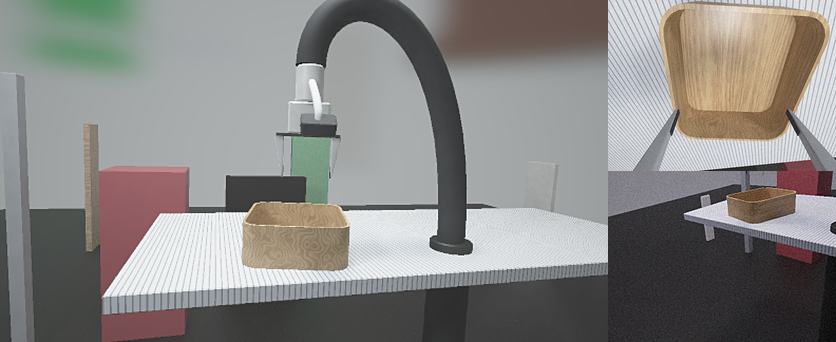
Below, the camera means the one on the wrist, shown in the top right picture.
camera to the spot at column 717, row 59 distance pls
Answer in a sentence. Seen from the camera, the spot at column 717, row 59 lies at a depth of 10.1 inches.
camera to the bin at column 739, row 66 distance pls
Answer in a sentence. Seen from the camera, the bin at column 739, row 66 lies at a depth of 10.4 inches.
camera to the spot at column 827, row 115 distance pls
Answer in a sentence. Seen from the camera, the spot at column 827, row 115 lies at a depth of 13.4 inches.
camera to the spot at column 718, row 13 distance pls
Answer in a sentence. Seen from the camera, the spot at column 718, row 13 lies at a depth of 8.5 inches.
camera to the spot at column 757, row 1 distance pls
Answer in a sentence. Seen from the camera, the spot at column 757, row 1 lies at a depth of 8.3 inches.
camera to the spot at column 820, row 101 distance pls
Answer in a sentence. Seen from the camera, the spot at column 820, row 101 lies at a depth of 12.5 inches.
